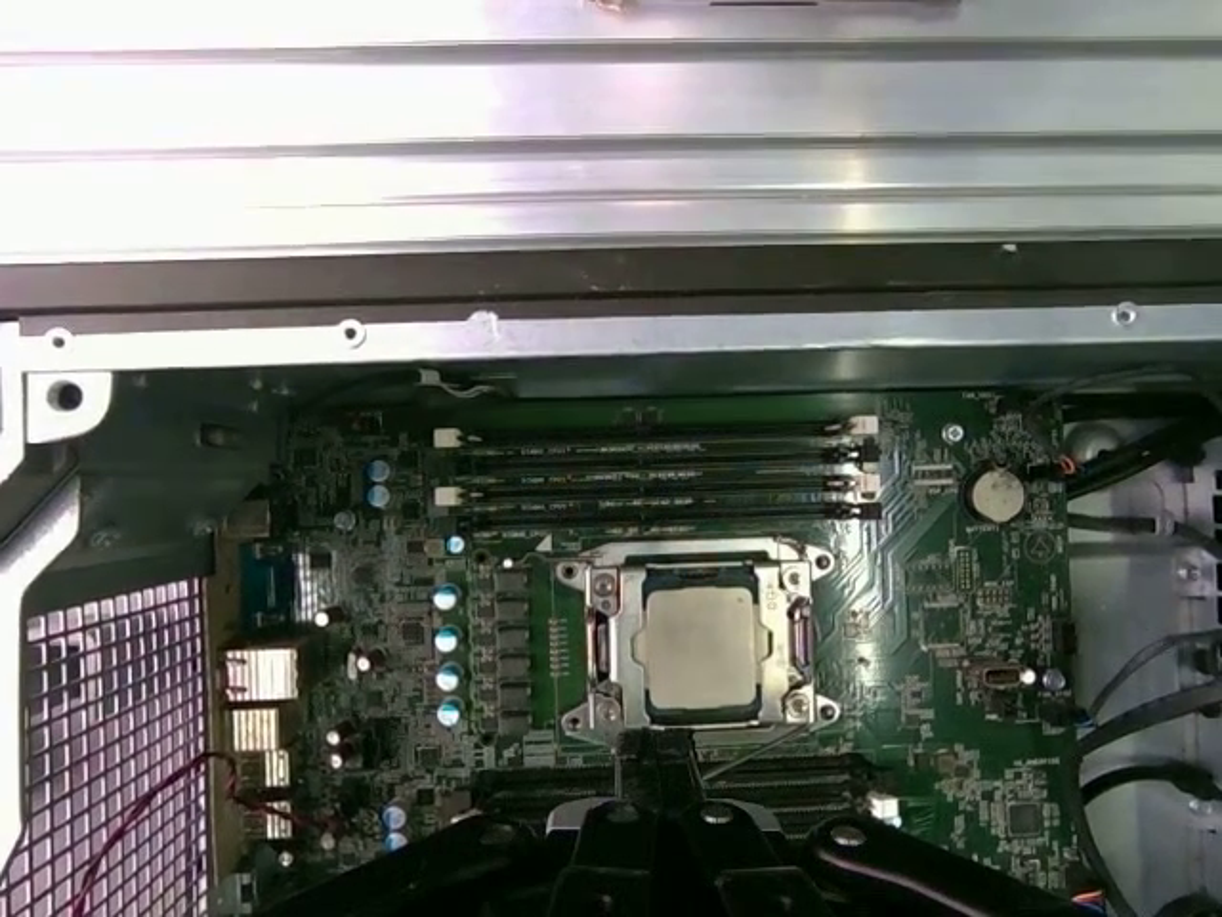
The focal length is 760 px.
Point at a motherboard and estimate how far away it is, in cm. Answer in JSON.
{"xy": [493, 583], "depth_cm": 27.7}
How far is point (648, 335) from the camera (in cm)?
13.2
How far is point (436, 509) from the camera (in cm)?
27.5
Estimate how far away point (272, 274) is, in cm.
13.0
